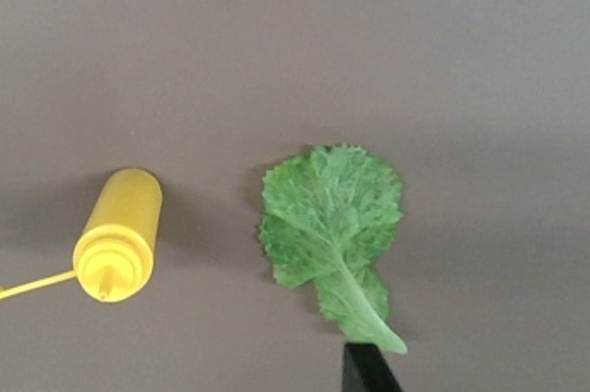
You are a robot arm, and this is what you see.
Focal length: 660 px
### Say left or right: where is the lettuce leaf relative to the gripper in the picture?
Right.

### Is the bottle placed to the right of the hand? (yes/no)
No.

### i'm wondering: would 10 cm forward leave the fingertips short of the bottle? (yes/no)
Yes.

### Is 70 cm forward too short, in the sense that the gripper's fingertips would stop short of the lettuce leaf? (yes/no)
No.

